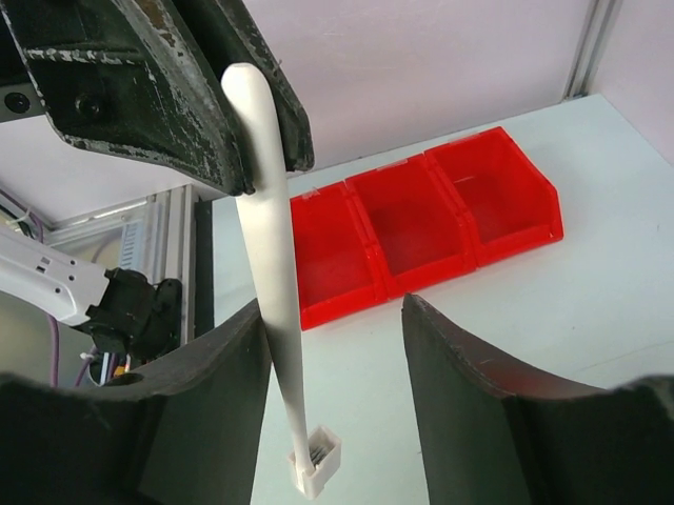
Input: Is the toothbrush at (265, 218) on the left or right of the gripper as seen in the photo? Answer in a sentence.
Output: The toothbrush at (265, 218) lies to the gripper's left.
